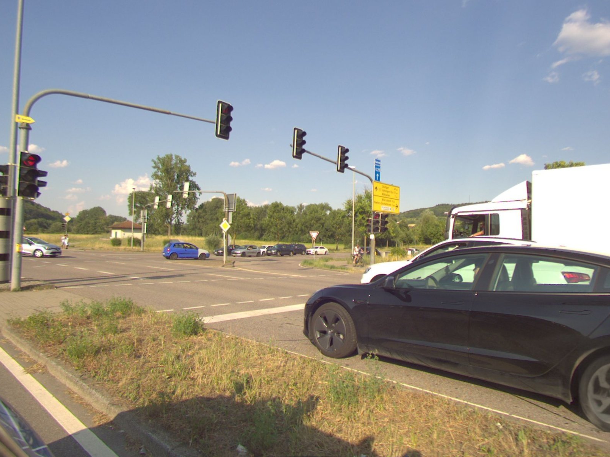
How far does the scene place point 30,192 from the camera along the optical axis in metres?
9.76

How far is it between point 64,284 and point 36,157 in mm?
4307

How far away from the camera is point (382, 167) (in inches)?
853

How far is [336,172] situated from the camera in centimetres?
1910

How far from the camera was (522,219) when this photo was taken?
9591 mm

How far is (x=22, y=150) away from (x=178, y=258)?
73.3 ft

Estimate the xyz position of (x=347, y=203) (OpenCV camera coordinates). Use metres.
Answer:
(5.50, -3.19, 49.09)

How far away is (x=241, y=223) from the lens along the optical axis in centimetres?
6020

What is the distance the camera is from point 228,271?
2128 centimetres

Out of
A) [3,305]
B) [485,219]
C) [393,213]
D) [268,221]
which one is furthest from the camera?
[268,221]

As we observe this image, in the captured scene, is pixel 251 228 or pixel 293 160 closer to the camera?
pixel 293 160

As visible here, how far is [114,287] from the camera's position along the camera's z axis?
11.7 m

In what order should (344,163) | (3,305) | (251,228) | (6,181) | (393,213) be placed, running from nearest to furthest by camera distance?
(3,305) < (6,181) < (344,163) < (393,213) < (251,228)

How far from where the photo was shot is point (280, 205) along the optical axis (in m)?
70.4

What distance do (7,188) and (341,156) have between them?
13570mm

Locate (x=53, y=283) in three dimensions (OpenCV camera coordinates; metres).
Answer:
(-7.92, 1.71, 12.12)

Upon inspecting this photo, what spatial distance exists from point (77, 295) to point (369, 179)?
16.1m

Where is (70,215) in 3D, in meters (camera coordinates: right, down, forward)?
(-29.48, -1.56, 48.21)

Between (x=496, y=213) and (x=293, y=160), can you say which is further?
(x=293, y=160)

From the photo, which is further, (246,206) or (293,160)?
(246,206)

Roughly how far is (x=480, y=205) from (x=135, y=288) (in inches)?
405

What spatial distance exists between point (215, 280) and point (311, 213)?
6433 cm

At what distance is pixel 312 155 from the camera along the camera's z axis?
17988 mm
